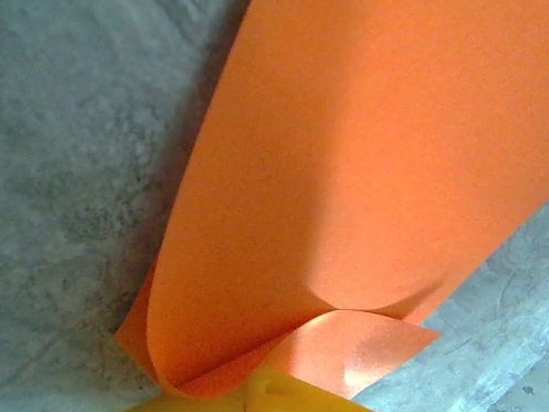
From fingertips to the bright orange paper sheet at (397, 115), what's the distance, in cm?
6.3 cm.
